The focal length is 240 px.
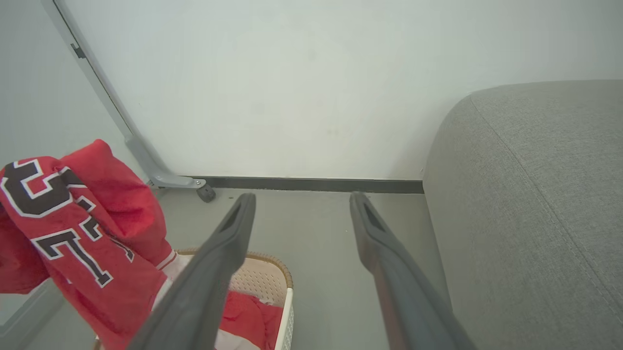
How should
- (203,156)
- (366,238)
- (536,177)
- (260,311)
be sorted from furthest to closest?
(203,156) → (260,311) → (536,177) → (366,238)

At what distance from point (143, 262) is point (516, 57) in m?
0.66

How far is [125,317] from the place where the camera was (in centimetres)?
21.9

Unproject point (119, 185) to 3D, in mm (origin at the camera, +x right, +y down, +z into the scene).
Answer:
(-188, -9, 224)

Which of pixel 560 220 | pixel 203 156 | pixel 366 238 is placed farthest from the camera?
pixel 203 156

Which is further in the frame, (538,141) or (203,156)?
(203,156)

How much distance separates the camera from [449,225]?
1.241 ft

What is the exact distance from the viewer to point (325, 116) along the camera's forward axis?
0.57 m

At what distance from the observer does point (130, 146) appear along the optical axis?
701 mm

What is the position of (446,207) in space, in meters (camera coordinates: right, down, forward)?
(0.227, 0.023, 0.397)

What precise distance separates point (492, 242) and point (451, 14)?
39.7 cm

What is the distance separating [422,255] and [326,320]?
0.26 m

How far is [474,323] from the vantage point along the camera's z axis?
0.895ft

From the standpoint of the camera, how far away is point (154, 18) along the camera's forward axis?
0.50 metres

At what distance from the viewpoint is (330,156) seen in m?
0.65

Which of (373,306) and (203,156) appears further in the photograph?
(203,156)

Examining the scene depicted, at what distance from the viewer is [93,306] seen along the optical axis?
0.20 m

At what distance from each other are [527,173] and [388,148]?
0.37m

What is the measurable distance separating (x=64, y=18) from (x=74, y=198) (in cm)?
66.8

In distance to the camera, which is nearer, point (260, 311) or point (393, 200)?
point (260, 311)

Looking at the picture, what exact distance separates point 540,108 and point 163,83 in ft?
2.54

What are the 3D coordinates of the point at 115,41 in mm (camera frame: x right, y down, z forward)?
(-482, -377, 547)

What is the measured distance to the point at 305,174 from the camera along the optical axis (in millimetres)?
706
